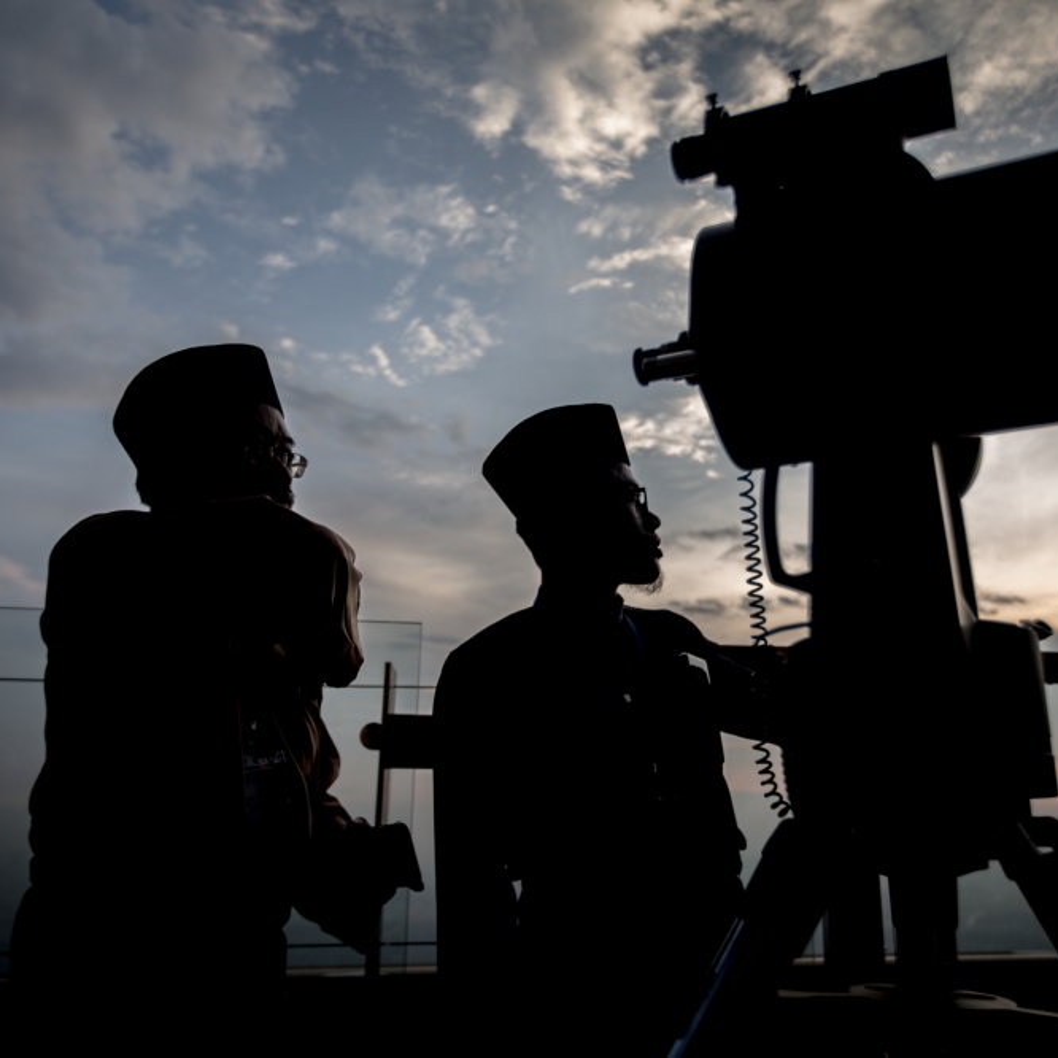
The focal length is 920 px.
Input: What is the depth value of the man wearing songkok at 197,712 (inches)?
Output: Roughly 49.2 inches from the viewpoint.
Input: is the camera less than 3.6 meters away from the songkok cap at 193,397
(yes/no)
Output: yes
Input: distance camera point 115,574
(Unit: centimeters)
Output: It's 128.9 centimeters away.
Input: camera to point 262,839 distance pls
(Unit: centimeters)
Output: Roughly 125.7 centimeters.
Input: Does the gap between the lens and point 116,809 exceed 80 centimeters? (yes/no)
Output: yes
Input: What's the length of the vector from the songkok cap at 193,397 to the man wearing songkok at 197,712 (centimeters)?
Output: About 53.4 centimeters, straight-line.
